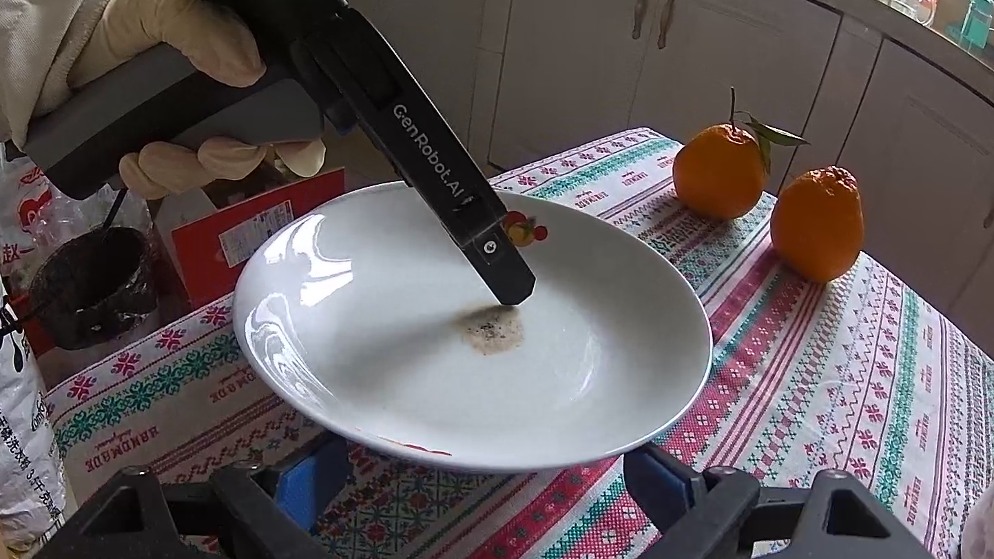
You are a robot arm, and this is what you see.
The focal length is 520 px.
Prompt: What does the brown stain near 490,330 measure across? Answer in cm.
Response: 2.1 cm

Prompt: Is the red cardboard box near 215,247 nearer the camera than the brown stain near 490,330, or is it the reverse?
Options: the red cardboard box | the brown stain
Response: the brown stain

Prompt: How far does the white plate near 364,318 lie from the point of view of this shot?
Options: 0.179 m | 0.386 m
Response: 0.179 m

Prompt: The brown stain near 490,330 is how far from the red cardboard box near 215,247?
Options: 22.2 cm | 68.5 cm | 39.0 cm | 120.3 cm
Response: 68.5 cm

